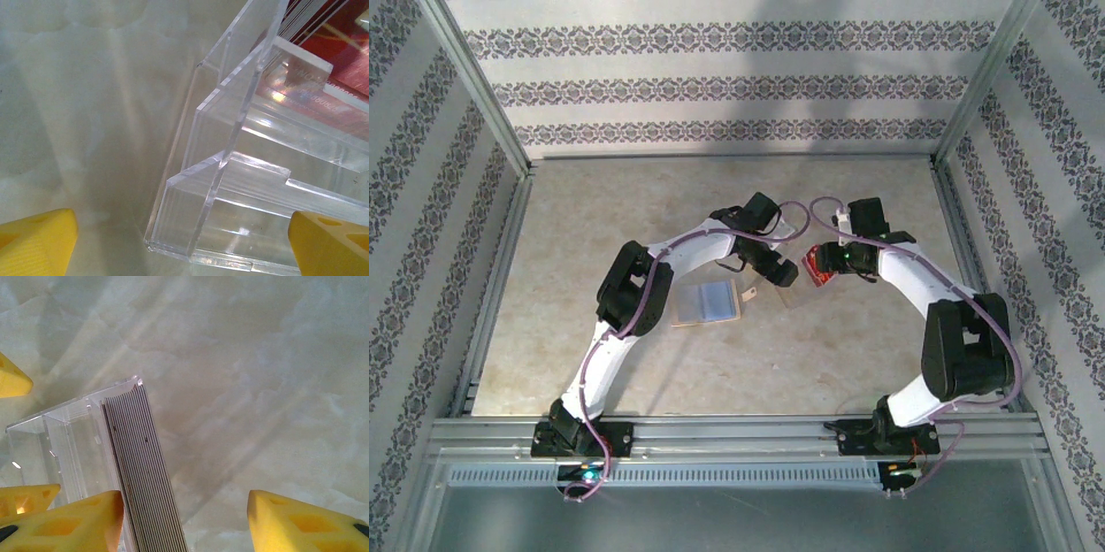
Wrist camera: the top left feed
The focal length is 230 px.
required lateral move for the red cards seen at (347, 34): right
